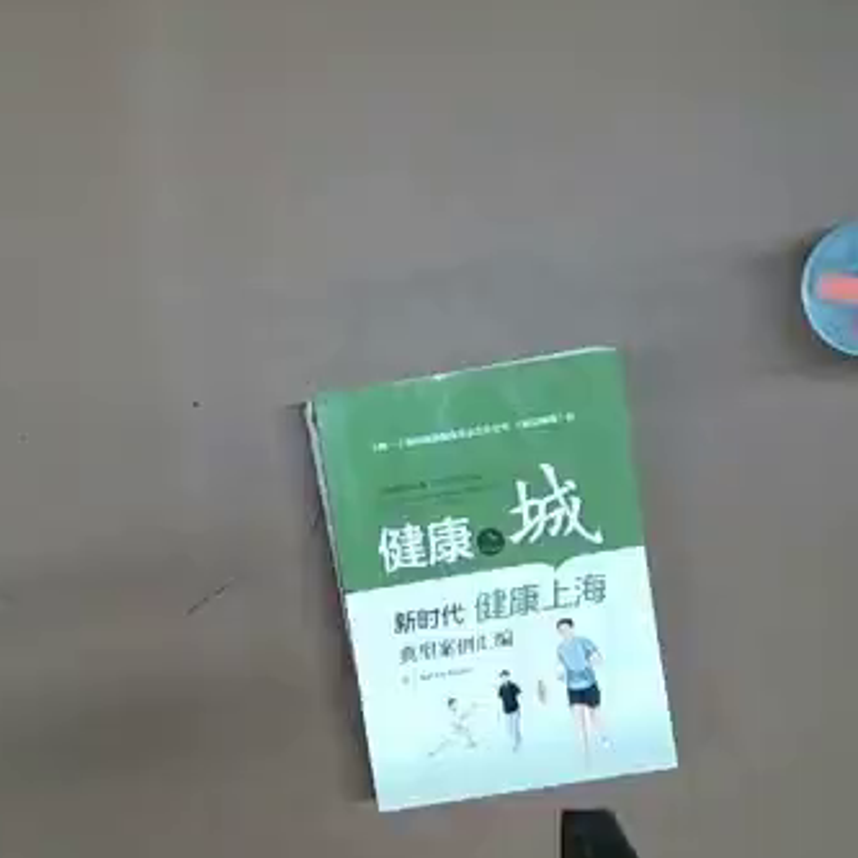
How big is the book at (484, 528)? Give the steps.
Actual size ≈ 23.8 cm
Opposite edges: (461, 373), (523, 788)
Size in pixels = √((523 - 461)² + (788 - 373)²) = 420 px
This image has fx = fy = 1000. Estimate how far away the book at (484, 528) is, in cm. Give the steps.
Distance = focal length × actual size / size in pixels = 1000 × 23.8 / 420 = 56.7 cm
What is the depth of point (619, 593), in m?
0.563
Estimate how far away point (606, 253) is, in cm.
60.3
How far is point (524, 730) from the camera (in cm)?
56.5
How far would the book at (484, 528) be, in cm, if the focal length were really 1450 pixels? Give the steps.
Distance = focal length × actual size / size in pixels = 1450 × 23.8 / 420 = 82.2 cm
